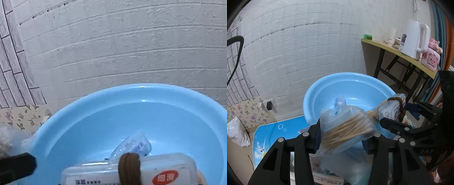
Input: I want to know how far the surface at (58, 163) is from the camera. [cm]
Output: ~22.9 cm
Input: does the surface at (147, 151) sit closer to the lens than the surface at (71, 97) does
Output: yes
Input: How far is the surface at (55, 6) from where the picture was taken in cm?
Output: ~58.5 cm
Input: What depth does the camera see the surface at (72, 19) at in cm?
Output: ~59.7 cm
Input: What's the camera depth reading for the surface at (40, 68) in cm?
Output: ~72.6 cm
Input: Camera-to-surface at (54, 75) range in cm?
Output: ~72.0 cm
